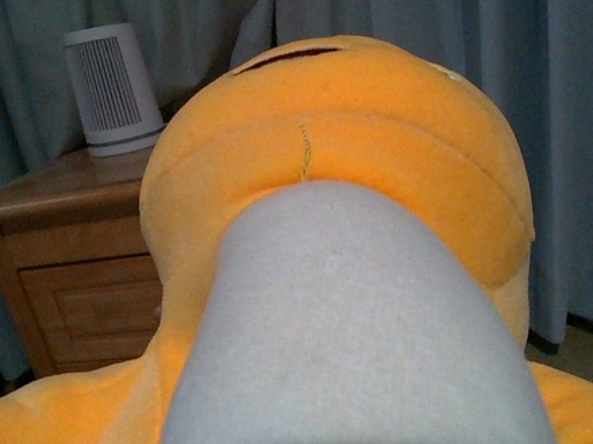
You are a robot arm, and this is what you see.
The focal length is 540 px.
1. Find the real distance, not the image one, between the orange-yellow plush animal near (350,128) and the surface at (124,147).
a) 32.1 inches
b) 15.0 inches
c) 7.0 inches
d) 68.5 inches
a)
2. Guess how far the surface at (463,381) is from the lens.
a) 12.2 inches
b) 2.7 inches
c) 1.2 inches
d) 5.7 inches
b)
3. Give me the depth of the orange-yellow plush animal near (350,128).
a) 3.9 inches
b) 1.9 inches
a)
